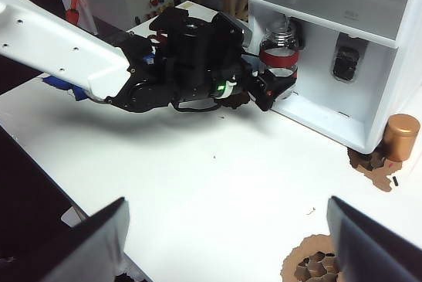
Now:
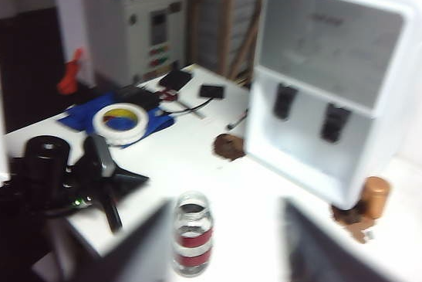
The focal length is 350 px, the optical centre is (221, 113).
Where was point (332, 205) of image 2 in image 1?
[350, 149]
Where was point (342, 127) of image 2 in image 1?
[359, 61]
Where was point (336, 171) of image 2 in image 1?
[354, 112]
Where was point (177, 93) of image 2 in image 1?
hidden
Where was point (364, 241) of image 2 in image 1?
[390, 188]
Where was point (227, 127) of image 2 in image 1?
hidden
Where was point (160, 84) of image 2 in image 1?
[151, 28]
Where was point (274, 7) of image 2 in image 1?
out of view
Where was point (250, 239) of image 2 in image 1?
[257, 198]
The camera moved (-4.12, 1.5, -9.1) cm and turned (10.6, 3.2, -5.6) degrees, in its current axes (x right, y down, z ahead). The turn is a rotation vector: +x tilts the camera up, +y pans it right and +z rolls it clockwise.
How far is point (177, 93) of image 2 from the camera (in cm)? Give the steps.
In image 1: hidden, so can't triangulate
Estimated depth: about 100.3 cm
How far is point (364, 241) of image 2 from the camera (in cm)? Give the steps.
In image 1: (390, 188)
Lens distortion: small
Corrected for the turn = (390, 188) rotated by (-10.6, -3.2, 5.6) degrees = (365, 273)
Shift in y = 273 - 241 = 32 px
Pixels from centre = 273 - 113 = 160 px
Depth = (focal length * move down - pixels from centre * move ahead) / shift = (350 * 1.5 - 160 * (-9.1)) / 32 = (525 - (-1456)) / 32 = 1981 / 32 = 61.9 cm
